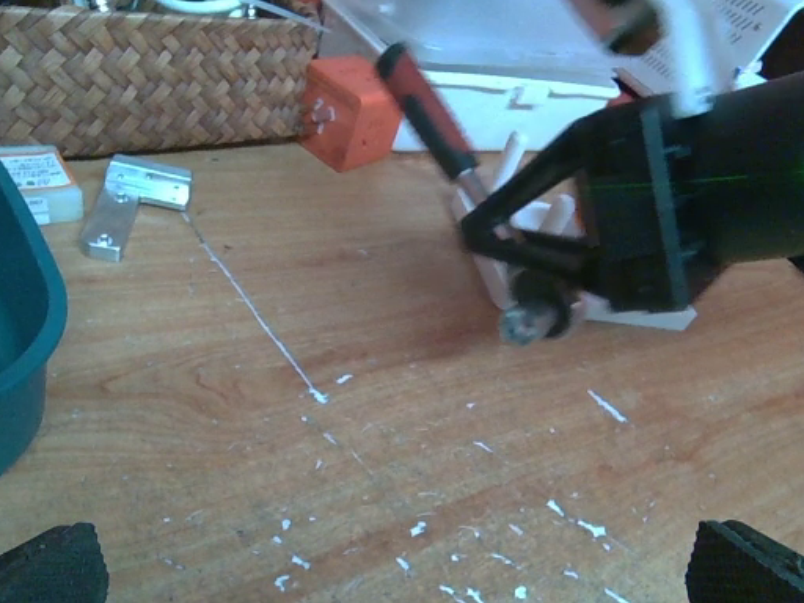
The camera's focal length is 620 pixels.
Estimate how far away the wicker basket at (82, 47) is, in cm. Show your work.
Real size ≈ 7.9 cm
Opposite edges: (89, 157), (98, 14)
Apparent size = √((98 − 89)² + (157 − 14)²) = 143 px
Distance from the camera = focal length × real size ÷ apparent size = 620 × 7.9 ÷ 143 = 34.3 cm
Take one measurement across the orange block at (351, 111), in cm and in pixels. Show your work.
Real size ≈ 8.3 cm
Opposite edges: (351, 57), (351, 168)
Apparent size = 168 − 57 = 111 px
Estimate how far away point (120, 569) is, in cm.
21.1
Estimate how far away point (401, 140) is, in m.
0.487
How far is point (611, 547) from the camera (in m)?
0.284
